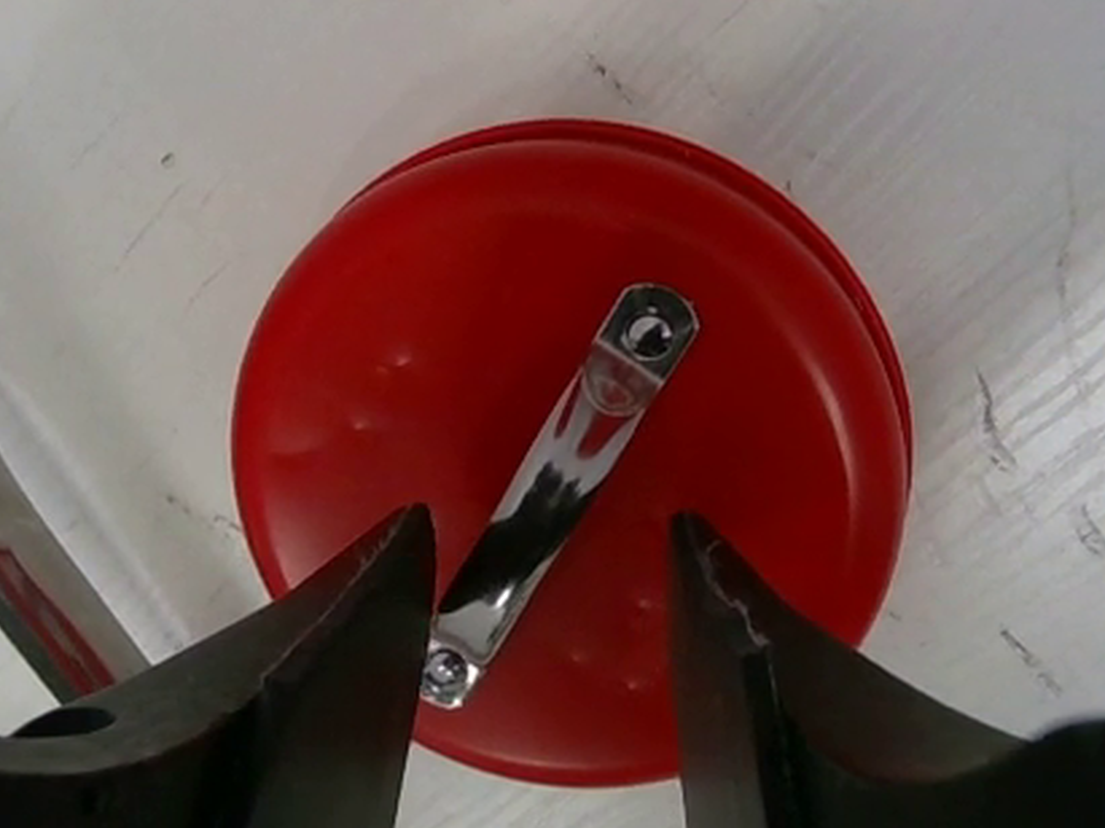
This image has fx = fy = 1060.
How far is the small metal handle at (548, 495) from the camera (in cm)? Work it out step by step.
Real size ~ 1.1 cm
Edge pixels: (515, 475), (582, 515)
Size in the image = sqrt((582 - 515)**2 + (515 - 475)**2) = 78 px
Distance = focal length * real size / size in the image = 1060 * 1.1 / 78 = 14.9 cm
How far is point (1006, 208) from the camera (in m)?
0.155
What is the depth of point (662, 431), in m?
0.150
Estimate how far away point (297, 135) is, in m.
0.170
